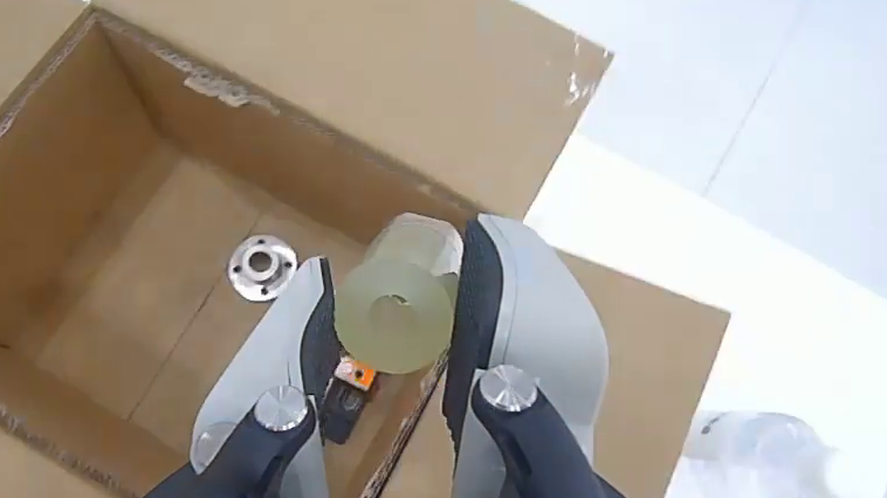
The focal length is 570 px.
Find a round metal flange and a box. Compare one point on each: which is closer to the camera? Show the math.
Round metal flange: pixel (263, 261), depth ≈ 47.2 cm
Box: pixel (13, 184), depth ≈ 36.3 cm
Depths: 36.3 < 47.2
Closer: box
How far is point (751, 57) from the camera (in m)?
1.331
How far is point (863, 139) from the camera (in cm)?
129.7
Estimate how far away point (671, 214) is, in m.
0.513
